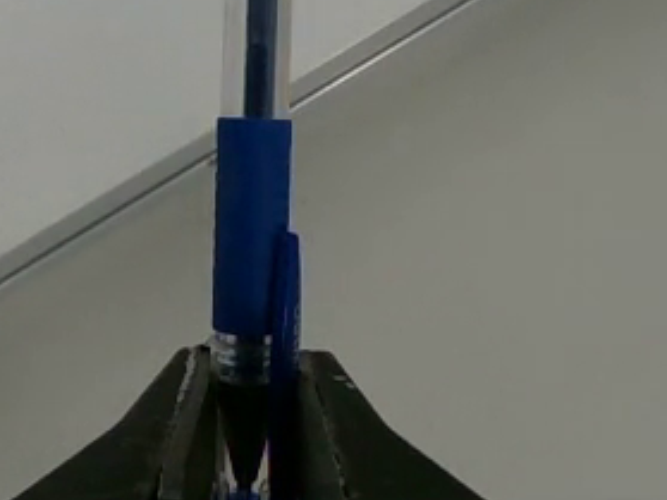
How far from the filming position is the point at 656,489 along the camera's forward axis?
0.543 metres

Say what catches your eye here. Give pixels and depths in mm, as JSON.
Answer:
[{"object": "pen", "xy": [252, 13], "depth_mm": 125}]

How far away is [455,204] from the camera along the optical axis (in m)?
0.609

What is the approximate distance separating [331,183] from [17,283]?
0.695 ft

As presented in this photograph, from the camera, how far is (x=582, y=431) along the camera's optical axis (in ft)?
1.827

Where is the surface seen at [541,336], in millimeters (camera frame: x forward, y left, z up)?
(577, -123, -51)

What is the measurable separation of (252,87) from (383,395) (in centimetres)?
46.6

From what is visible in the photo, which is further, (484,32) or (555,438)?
(484,32)

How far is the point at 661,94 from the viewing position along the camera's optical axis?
0.616 meters

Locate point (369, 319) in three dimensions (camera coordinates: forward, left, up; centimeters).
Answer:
(59.3, -2.1, -4.3)

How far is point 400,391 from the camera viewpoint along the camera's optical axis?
1.891ft

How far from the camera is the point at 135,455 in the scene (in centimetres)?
9.3

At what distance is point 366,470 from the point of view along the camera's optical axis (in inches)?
3.58

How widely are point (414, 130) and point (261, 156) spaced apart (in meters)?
0.511

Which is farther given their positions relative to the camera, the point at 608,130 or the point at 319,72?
the point at 608,130

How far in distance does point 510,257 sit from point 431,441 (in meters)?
0.123

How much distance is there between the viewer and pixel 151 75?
1.457ft

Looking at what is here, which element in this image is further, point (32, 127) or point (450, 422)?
point (450, 422)
